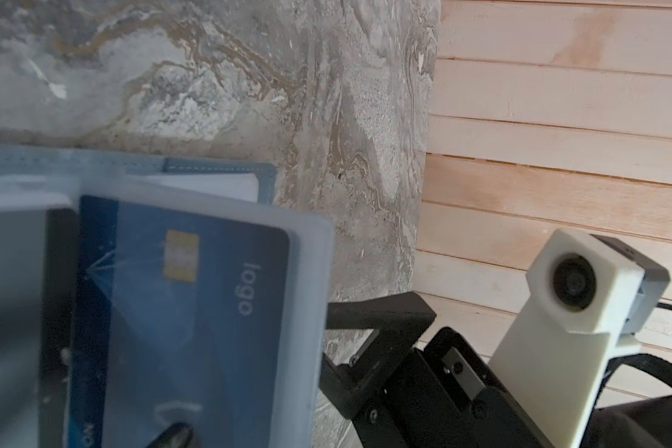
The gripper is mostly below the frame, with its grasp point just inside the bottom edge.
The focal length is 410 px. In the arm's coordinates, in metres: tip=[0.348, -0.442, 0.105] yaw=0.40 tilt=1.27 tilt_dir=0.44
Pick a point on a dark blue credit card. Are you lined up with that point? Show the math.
Dark blue credit card: pixel (185, 323)
Spot straight below the gripper: (311, 420)
Error right in the picture ≈ -0.002 m
Error up in the picture ≈ 0.021 m
Picture right, in the arm's axes = (cos(yaw), sin(yaw)) = (cos(0.40), sin(0.40)) = (0.921, 0.389)
Picture up, in the arm's axes = (-sin(yaw), cos(yaw)) = (-0.389, 0.921)
Move = error right × picture right + error up × picture up = -0.002 × (0.921, 0.389) + 0.021 × (-0.389, 0.921) = (-0.010, 0.019) m
New position = tip + move = (0.348, -0.442) + (-0.010, 0.019) = (0.338, -0.423) m
Length of the move = √((-0.010)² + 0.019²) = 0.021 m
Lined up (within 0.02 m)? 0.021 ≥ 0.02, so no
